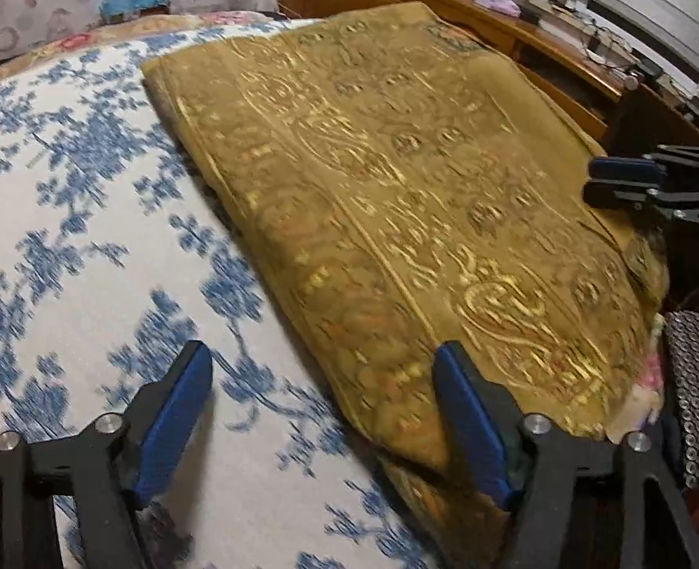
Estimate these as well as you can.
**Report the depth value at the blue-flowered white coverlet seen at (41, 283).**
12.8 cm

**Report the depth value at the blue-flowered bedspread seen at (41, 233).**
14.2 cm

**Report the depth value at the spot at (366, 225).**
15.6 cm

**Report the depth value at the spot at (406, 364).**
12.4 cm

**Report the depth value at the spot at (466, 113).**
25.6 cm

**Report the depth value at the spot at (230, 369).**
13.4 cm

